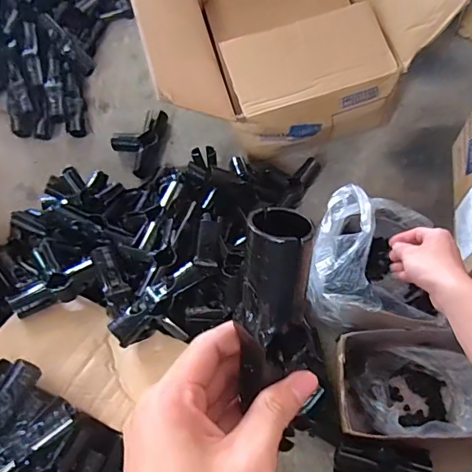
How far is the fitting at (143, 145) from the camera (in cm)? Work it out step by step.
Edge pixels: (112, 149), (168, 117)
Real size ≈ 12.0 cm
Size in pixels = sqrt((168 - 112)^2 + (149 - 117)^2) = 64 px
Focal length ≈ 450 px
Depth = focal length * real size / size in pixels = 450 * 12.0 / 64 = 84.4 cm
